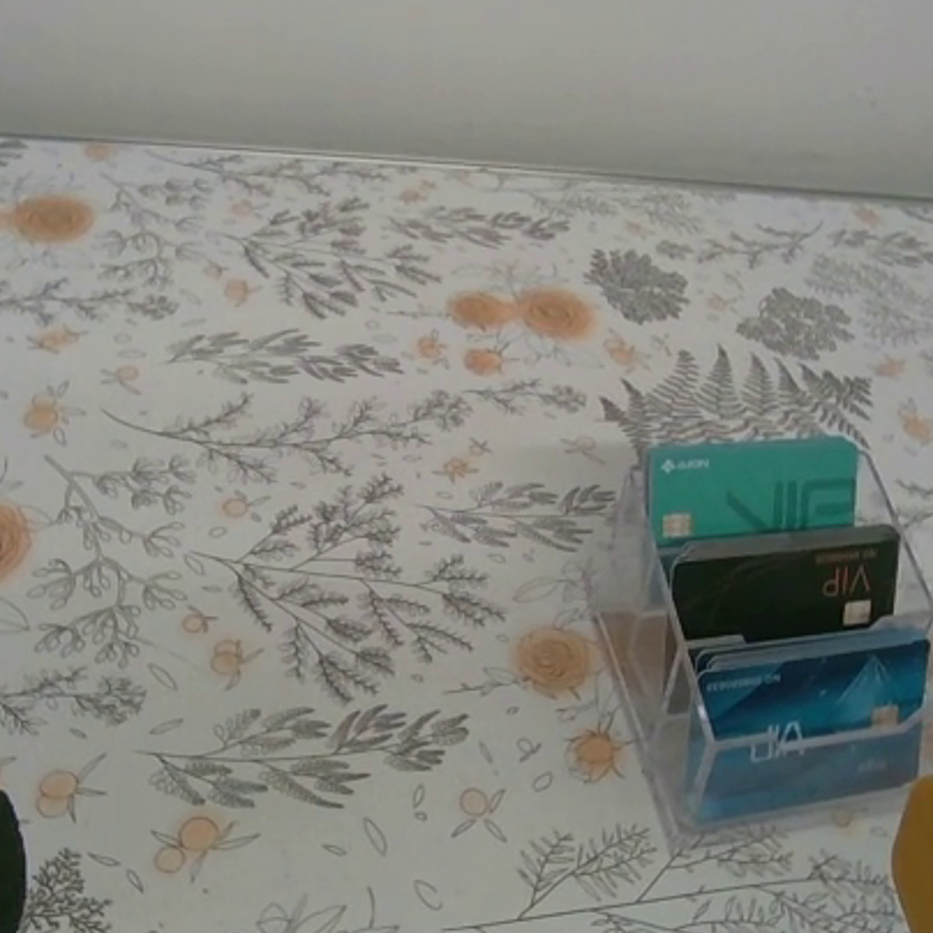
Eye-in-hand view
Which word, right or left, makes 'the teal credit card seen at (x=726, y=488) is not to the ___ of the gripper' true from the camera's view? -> Left
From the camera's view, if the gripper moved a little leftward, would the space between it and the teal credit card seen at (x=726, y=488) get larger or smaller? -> Larger
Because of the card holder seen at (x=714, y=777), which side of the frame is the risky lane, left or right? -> Right
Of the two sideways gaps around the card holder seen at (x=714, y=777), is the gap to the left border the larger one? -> Yes
